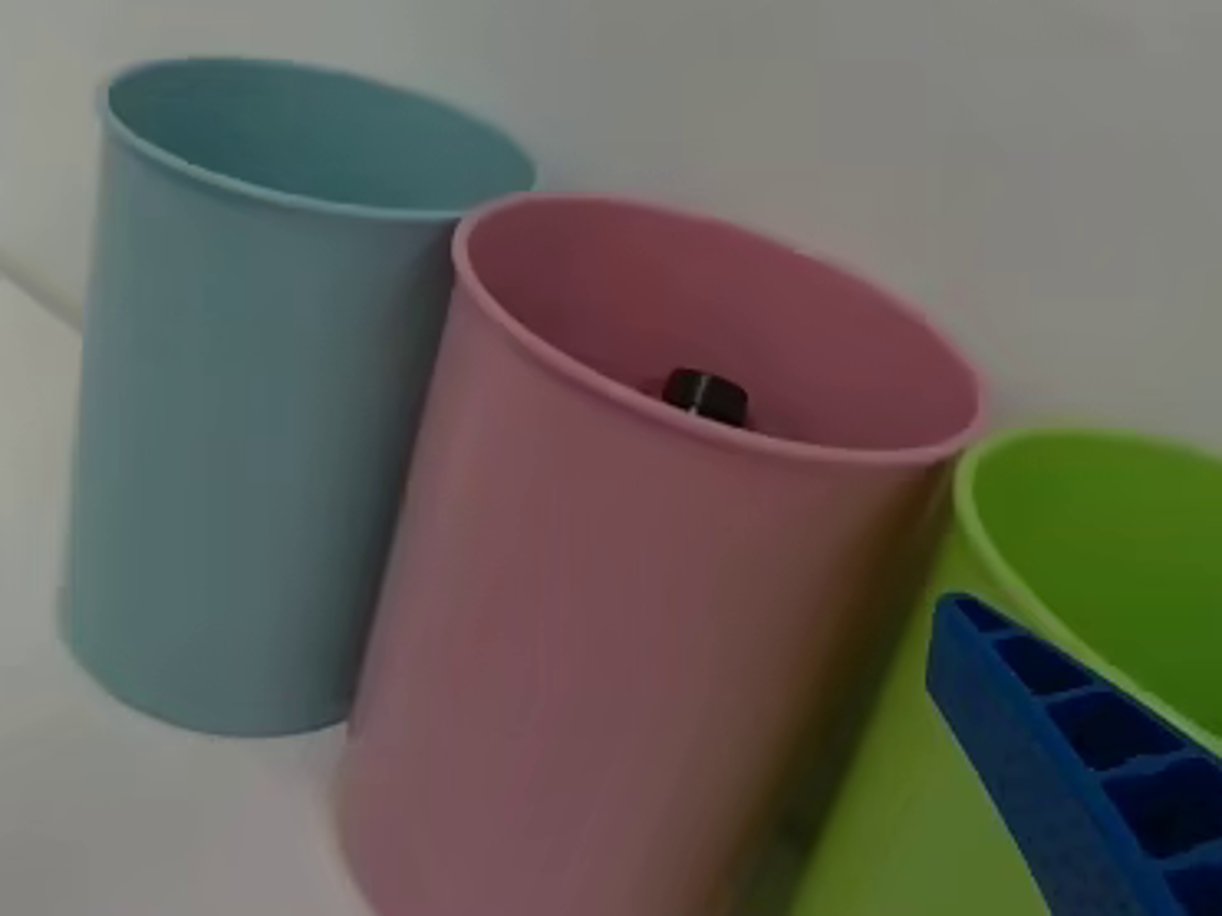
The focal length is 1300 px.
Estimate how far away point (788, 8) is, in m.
0.459
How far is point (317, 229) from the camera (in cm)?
41.3
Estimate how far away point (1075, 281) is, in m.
0.417
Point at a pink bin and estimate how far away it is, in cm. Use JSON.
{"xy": [584, 670], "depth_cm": 36.9}
